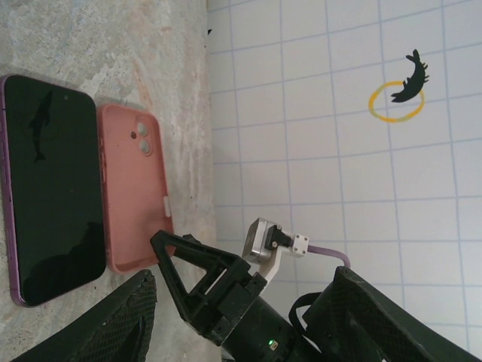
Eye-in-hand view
Input: Before grasping the phone located at <49, 139>, does the gripper need to go left? (yes/no)
Output: yes
Input: Along the approach direction, how far is the phone located at <49, 139> past the fingertips (centimetres)?
Output: about 11.8 centimeters
Input: How far should the fingers shift up or down, in the wrist frame, to be in line with the phone located at <49, 139> (centimetres)?
Output: 0.8 centimeters up
